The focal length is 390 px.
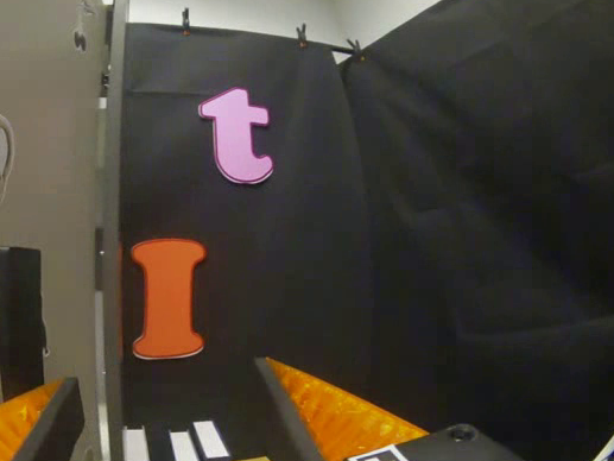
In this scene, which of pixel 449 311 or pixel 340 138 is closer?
pixel 449 311

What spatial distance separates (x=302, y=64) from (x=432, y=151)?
1.539 feet

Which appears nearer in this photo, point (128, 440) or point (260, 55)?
point (128, 440)

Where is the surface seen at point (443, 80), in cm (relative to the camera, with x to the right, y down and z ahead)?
(38.4, -40.3, 86.6)

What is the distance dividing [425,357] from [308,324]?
1.059 feet

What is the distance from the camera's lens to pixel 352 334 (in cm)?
96.7

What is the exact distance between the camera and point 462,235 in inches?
33.34

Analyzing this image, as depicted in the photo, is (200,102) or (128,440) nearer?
(128,440)

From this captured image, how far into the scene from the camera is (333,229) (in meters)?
0.970

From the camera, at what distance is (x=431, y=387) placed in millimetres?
855

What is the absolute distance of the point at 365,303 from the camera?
0.993 metres

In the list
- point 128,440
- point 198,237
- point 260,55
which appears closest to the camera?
point 128,440

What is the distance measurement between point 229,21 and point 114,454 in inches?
69.32

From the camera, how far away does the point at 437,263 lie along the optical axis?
2.928 feet

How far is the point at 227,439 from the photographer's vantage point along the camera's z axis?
816mm

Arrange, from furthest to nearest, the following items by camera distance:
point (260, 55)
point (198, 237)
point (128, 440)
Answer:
point (260, 55), point (198, 237), point (128, 440)

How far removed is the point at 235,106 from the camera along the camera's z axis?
2.940 ft

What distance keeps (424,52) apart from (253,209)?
66.9cm

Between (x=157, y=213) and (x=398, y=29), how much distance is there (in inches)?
35.36

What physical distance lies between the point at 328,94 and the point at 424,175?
38.0 cm

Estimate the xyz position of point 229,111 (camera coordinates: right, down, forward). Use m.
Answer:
(-0.176, -0.334, 0.885)

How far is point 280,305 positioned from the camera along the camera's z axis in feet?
2.884

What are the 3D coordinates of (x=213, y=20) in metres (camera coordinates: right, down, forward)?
(-0.326, -1.043, 1.410)
